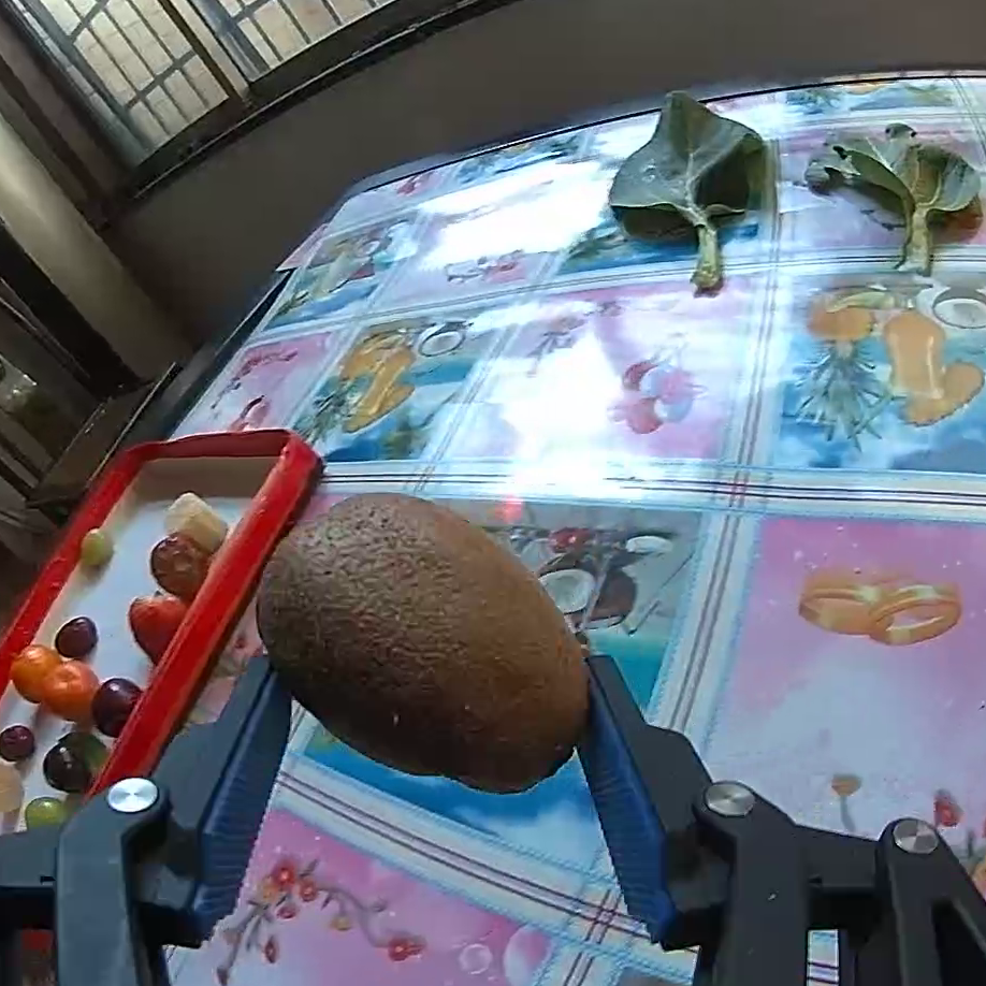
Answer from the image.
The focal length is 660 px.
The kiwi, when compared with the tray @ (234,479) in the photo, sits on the right.
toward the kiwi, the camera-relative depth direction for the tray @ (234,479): closer
